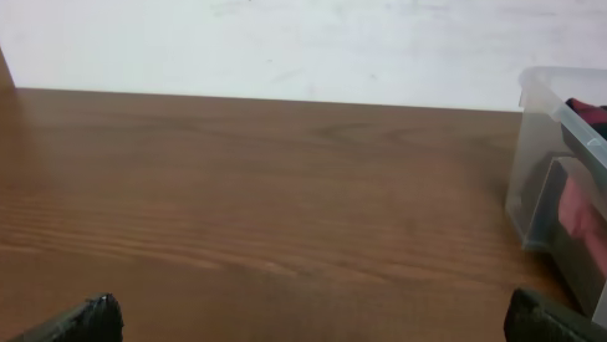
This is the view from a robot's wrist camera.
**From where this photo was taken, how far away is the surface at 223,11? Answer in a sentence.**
The surface at 223,11 lies at roughly 571 millimetres from the camera.

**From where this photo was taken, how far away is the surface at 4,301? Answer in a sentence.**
The surface at 4,301 lies at roughly 303 millimetres from the camera.

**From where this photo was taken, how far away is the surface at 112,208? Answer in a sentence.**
The surface at 112,208 lies at roughly 401 millimetres from the camera.

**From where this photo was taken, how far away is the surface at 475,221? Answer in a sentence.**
The surface at 475,221 lies at roughly 388 millimetres from the camera.

